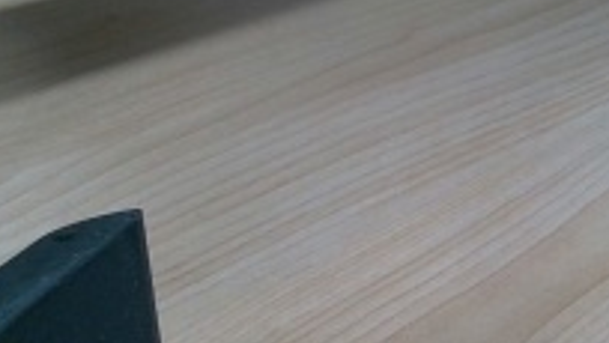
Checking: how far is the surface at (523, 246) from my camera right now? Round it.
=> Approx. 0.16 metres.
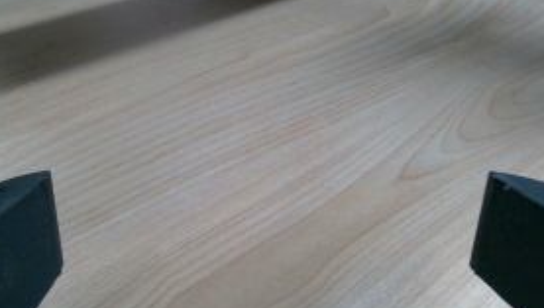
Checking: how far is the surface at (169, 173) from my camera right now? Round it.
=> Approx. 0.17 metres.
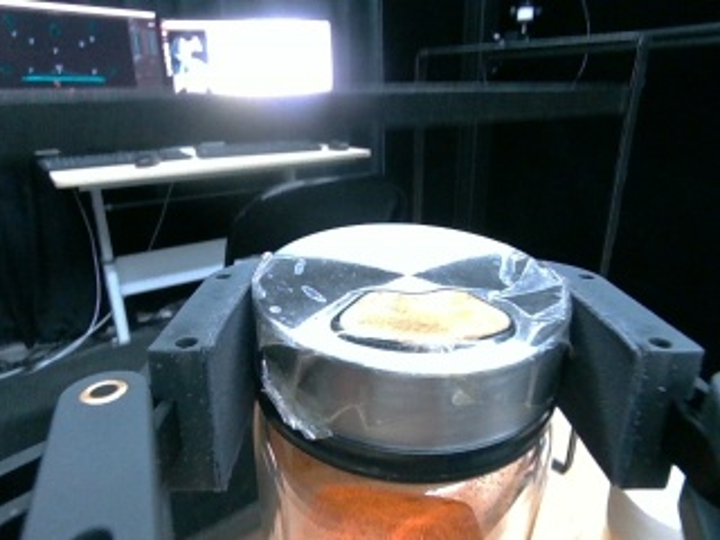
Checking: how far is the surface at (104, 73) from my camera right now? Round it.
=> Approx. 1.68 metres.
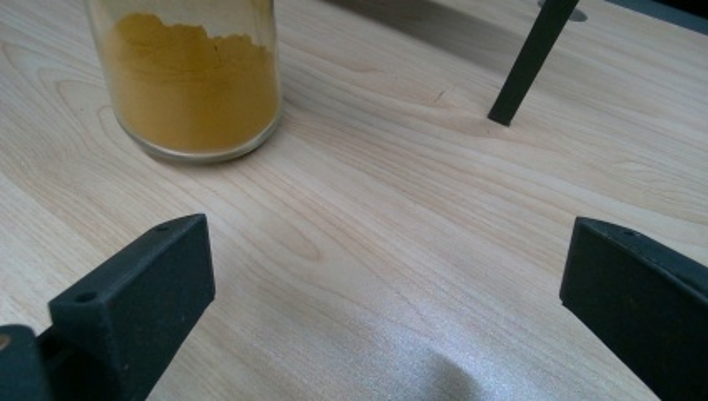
Checking: how far is the surface at (34, 251) from my camera right now? Round it.
=> Approx. 0.10 metres.
